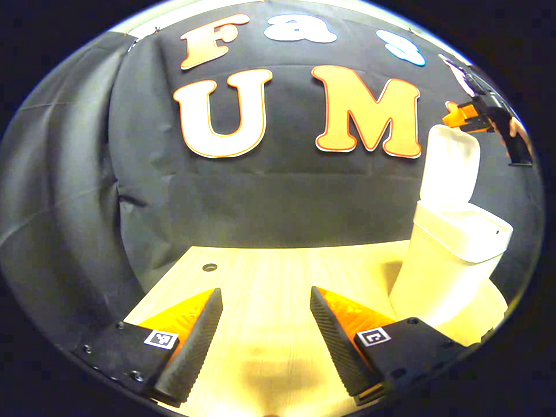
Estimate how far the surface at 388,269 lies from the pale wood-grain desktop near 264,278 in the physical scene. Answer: 39.8 centimeters
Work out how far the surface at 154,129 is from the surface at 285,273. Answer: 63.0 centimeters
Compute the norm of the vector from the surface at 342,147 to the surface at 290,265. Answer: 42.2 centimeters
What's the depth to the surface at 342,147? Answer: 46.5 centimeters
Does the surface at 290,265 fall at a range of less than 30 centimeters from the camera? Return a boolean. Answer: False
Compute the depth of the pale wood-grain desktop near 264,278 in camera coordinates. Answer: 49.3 centimeters
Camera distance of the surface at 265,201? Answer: 53.2 centimeters
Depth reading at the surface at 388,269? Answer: 48.9 centimeters
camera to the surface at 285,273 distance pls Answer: 51.4 centimeters
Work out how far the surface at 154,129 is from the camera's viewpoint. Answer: 41.8 centimeters
